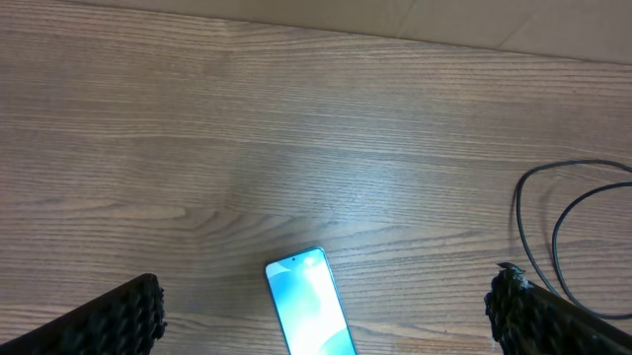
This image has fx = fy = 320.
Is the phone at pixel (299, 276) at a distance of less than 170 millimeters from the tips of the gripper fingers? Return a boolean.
False
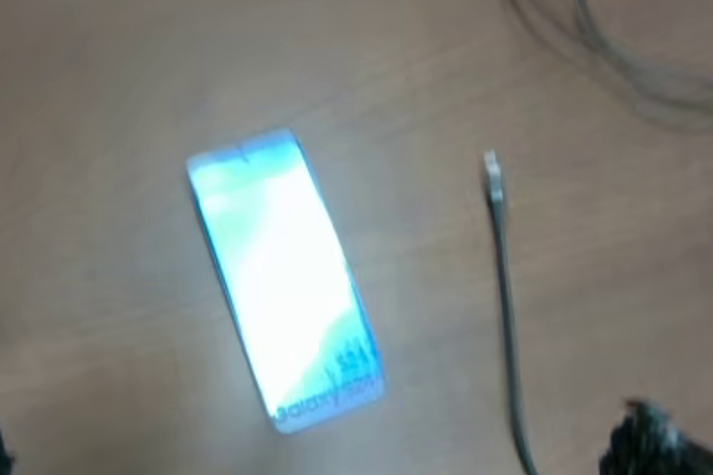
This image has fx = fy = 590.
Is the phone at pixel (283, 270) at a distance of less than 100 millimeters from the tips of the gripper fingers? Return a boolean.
False
